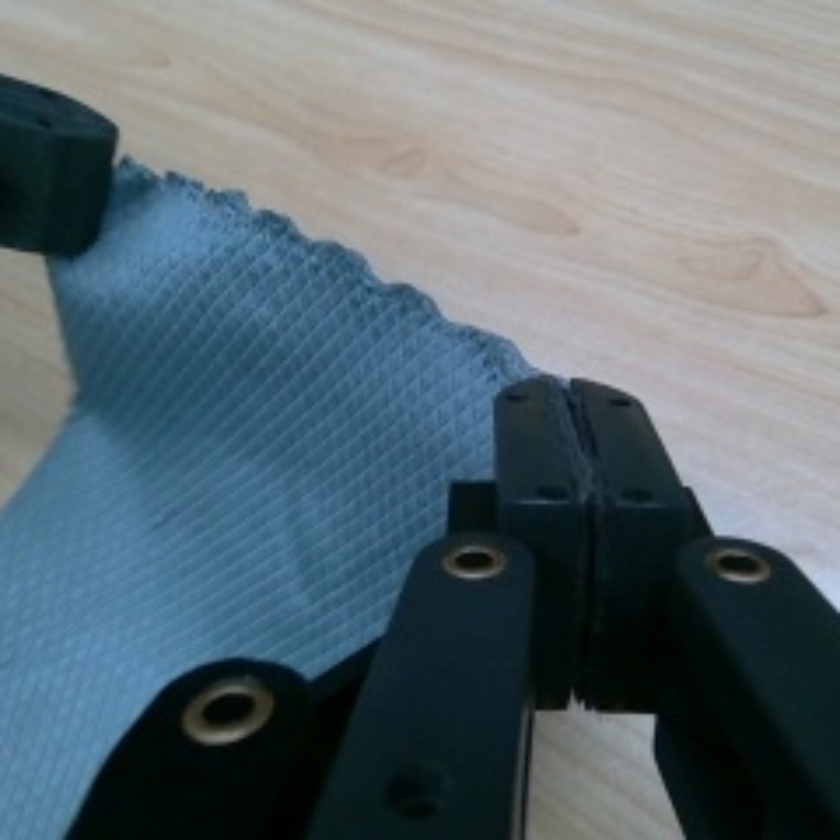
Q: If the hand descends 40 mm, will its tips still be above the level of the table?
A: Yes
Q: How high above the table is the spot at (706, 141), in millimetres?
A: 0
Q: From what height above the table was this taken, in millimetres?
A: 154
